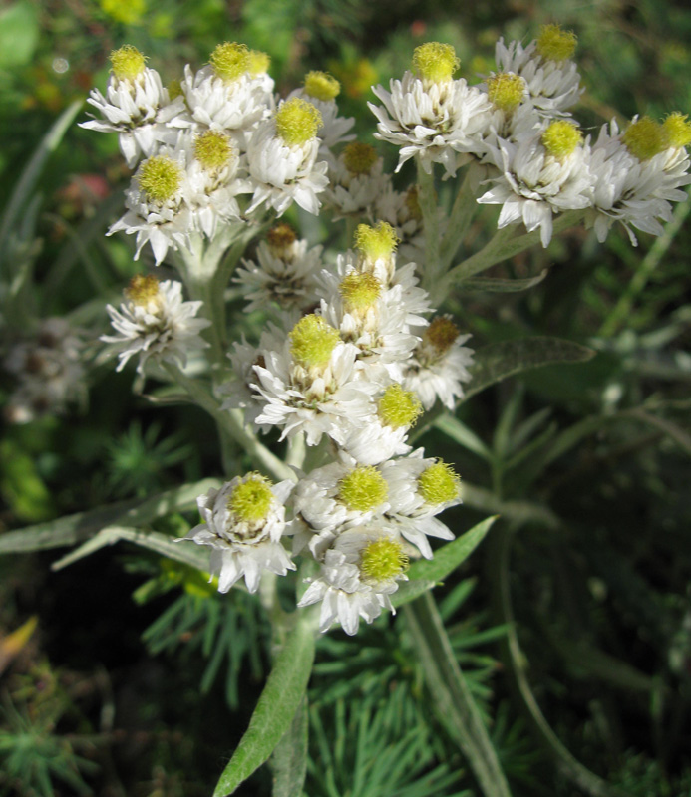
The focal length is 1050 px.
Straight-line distance, the green stem at pixel (429, 225) to the small white bloom at pixel (244, 530): 32 mm.
